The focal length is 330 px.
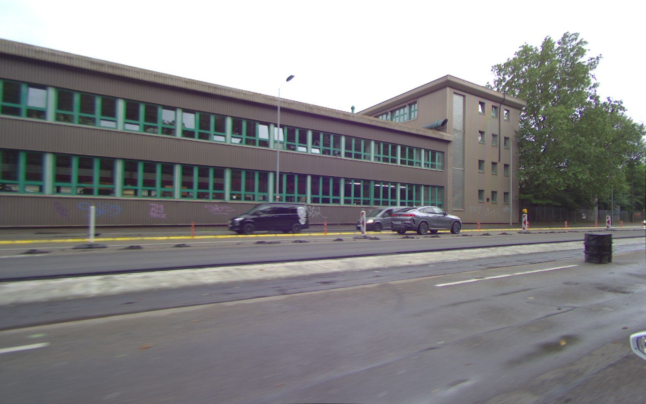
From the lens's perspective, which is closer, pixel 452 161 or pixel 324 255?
pixel 324 255

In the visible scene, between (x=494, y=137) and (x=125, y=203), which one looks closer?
(x=125, y=203)

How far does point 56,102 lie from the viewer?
20484 millimetres

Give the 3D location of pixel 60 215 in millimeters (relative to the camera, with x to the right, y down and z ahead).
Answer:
(-16316, 677, 20413)

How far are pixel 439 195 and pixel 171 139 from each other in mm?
29469

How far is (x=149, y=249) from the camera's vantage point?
864 cm

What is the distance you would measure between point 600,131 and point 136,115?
180 ft

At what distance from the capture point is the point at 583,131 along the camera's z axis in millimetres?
47511

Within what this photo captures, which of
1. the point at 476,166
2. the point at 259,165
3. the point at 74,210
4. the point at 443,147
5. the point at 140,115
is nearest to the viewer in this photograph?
the point at 74,210

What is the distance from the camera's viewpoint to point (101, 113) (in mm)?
21632

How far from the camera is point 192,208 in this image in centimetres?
2444

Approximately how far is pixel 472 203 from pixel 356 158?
60.6 feet

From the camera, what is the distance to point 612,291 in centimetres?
624

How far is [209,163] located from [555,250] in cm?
2216

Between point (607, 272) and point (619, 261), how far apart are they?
2824 mm

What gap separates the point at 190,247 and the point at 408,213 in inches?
505

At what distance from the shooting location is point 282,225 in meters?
21.1

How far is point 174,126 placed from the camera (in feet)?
79.0

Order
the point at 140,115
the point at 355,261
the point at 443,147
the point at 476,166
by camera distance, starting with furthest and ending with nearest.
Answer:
1. the point at 476,166
2. the point at 443,147
3. the point at 140,115
4. the point at 355,261

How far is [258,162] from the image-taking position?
88.8 feet

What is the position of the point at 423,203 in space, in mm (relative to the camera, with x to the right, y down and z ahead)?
(12337, -122, 41646)

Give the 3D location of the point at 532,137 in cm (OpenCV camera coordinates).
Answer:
(2893, -900, 4631)

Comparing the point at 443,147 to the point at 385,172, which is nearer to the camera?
the point at 385,172
